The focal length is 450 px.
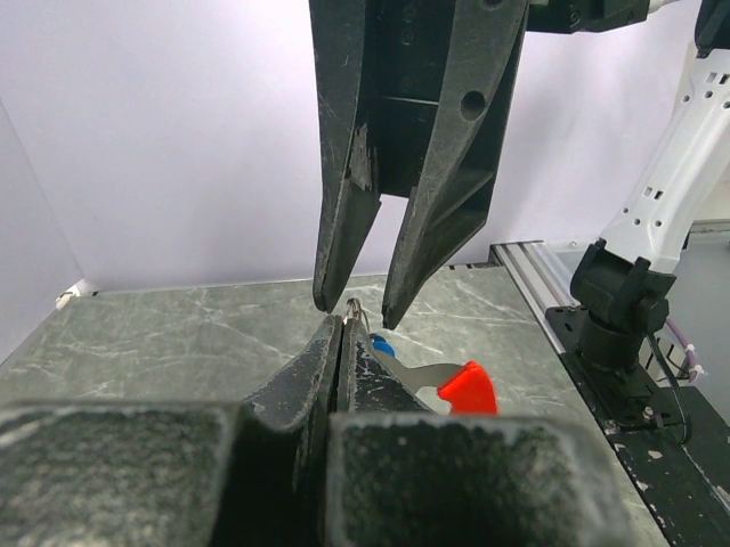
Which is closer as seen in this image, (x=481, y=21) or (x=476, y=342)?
(x=481, y=21)

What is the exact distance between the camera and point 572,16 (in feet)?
0.714

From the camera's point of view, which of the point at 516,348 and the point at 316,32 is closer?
the point at 316,32

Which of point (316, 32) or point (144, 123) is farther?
point (144, 123)

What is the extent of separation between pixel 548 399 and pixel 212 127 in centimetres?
57.1

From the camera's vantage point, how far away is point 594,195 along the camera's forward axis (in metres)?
0.735

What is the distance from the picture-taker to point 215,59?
0.596 meters

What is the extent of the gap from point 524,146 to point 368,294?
329mm

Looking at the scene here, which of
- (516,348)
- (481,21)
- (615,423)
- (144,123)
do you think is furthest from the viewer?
(144,123)

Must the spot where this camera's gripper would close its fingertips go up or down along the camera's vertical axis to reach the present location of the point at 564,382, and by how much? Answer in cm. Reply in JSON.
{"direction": "down", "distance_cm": 10.3}

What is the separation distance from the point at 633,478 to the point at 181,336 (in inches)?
21.79

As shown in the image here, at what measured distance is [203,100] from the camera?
0.624 metres

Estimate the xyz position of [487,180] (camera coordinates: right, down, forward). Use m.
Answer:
(0.051, -0.040, 0.186)

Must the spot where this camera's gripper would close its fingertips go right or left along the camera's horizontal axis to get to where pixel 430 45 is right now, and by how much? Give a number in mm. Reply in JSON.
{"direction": "right", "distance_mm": 23}

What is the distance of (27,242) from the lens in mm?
654

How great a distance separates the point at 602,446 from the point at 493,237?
405 mm

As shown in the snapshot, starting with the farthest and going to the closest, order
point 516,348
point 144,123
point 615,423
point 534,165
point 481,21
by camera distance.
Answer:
point 534,165, point 144,123, point 516,348, point 615,423, point 481,21

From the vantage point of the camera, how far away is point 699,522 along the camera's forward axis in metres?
0.373

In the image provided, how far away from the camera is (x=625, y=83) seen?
2.098ft

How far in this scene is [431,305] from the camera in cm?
64.4

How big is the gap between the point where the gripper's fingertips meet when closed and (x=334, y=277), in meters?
0.027

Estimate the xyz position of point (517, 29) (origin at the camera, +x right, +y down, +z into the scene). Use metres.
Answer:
(0.047, -0.076, 0.136)

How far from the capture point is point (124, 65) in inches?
23.41

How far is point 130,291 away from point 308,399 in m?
0.739

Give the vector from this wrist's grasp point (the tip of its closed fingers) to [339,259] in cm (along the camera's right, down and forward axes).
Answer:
(-1.0, -2.5, 1.6)

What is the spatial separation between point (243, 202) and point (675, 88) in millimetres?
669

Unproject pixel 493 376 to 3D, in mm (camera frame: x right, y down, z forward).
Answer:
(152, 118, 525)
